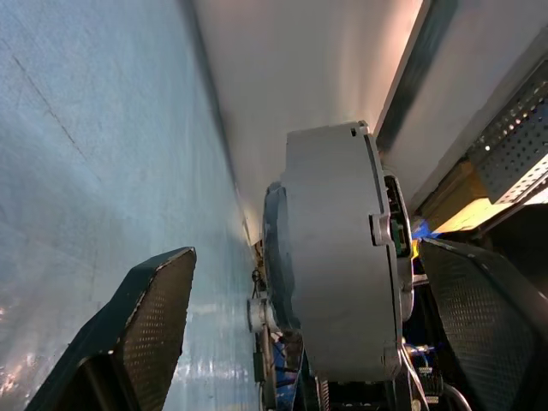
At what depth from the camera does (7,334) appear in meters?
0.12

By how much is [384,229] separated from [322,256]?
0.02 metres

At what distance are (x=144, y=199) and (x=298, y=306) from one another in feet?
0.73

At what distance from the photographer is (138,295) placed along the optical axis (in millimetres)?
70

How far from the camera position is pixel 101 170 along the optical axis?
21.1 centimetres

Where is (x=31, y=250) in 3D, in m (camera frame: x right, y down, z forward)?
(-0.101, 0.017, 0.138)

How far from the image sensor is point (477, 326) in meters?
0.07

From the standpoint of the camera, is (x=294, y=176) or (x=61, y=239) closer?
(x=294, y=176)

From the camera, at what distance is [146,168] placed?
0.964 ft

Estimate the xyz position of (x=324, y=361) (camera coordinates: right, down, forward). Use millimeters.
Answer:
(16, 48, 105)

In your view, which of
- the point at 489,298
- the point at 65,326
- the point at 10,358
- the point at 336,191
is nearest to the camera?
the point at 489,298

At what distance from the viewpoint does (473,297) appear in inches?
2.98

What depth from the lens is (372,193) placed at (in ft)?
0.30

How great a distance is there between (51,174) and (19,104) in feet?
0.11

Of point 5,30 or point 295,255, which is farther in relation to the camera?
point 5,30

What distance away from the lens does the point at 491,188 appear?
824 millimetres

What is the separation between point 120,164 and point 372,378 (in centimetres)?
21.3

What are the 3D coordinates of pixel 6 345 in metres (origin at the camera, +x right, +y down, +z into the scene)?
(-0.097, 0.049, 0.121)

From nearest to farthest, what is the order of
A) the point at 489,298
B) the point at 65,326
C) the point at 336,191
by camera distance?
1. the point at 489,298
2. the point at 336,191
3. the point at 65,326

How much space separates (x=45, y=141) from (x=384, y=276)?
161 mm

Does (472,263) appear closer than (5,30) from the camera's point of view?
Yes

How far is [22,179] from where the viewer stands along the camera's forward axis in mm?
138

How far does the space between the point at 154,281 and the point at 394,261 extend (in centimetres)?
6.0
